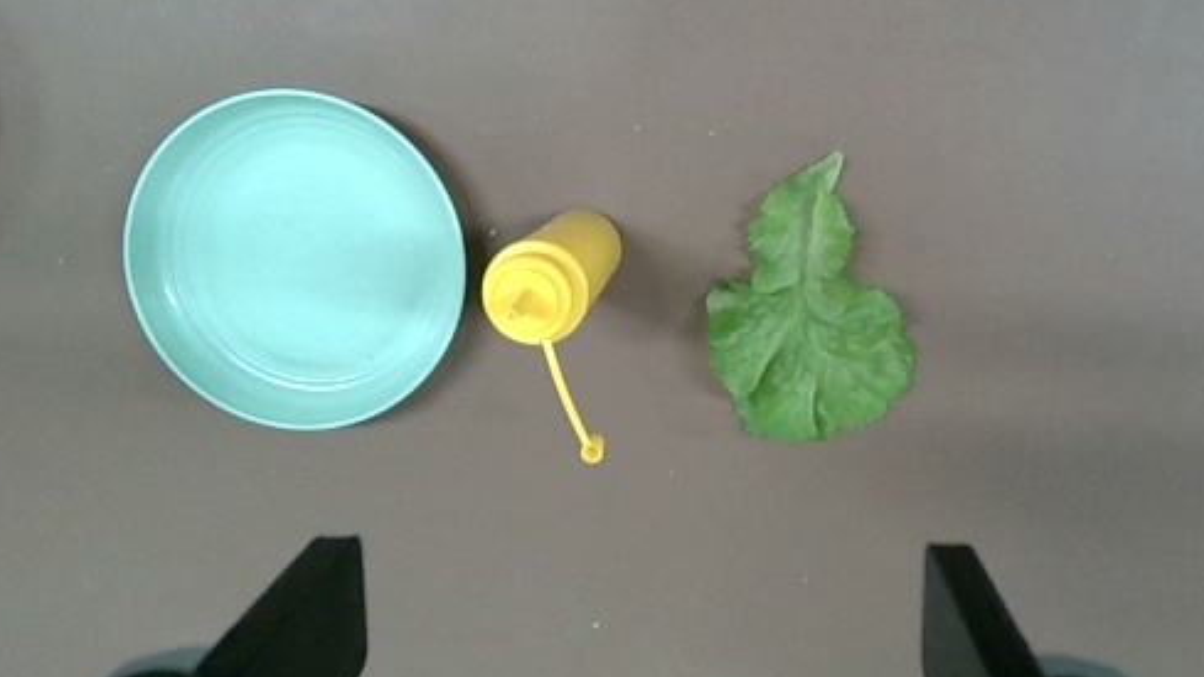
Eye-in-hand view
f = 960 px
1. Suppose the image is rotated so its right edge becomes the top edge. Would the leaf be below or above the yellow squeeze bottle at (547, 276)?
above
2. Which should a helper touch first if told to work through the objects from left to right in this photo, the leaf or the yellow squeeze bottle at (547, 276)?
the yellow squeeze bottle
